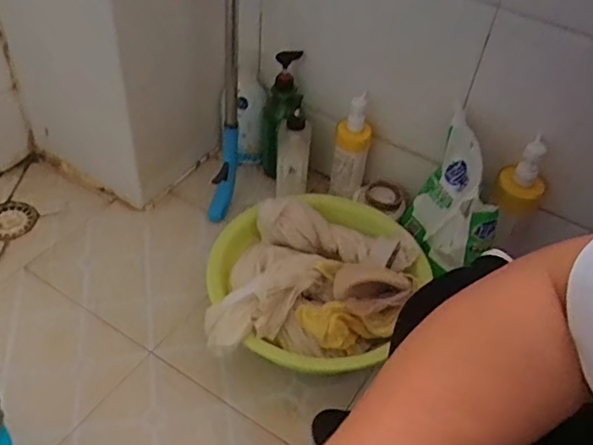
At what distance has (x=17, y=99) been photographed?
3.788 feet

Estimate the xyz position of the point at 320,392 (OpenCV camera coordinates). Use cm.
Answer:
(3.6, 25.8, 86.0)

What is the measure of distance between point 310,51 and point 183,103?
0.489 meters

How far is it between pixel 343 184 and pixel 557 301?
92.4 centimetres

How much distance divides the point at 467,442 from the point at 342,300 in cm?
58.0

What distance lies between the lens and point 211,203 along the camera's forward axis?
1.159 metres

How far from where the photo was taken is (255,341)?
2.647 ft

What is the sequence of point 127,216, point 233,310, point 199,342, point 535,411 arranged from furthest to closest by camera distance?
1. point 127,216
2. point 199,342
3. point 233,310
4. point 535,411

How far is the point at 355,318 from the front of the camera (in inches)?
33.22

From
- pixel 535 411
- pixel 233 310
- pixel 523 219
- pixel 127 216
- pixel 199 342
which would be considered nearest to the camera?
pixel 535 411

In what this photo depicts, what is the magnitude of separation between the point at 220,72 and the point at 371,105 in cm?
31.1

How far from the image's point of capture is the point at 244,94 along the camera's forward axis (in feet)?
3.835

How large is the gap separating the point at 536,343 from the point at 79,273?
884 millimetres

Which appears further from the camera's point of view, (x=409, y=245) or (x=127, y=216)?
(x=127, y=216)

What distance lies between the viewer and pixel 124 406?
0.840 m

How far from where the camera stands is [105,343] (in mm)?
913

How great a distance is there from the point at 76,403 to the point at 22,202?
49.9 cm

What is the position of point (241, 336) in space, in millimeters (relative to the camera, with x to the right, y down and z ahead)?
(-79, 164, 811)

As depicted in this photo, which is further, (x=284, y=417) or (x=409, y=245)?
(x=409, y=245)

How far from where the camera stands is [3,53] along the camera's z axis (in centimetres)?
107.1

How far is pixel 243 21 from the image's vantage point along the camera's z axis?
1116 millimetres

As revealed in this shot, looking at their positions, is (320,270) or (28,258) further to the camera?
(28,258)

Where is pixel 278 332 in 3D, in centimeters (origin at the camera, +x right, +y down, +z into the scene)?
(-2.7, 16.8, 86.0)
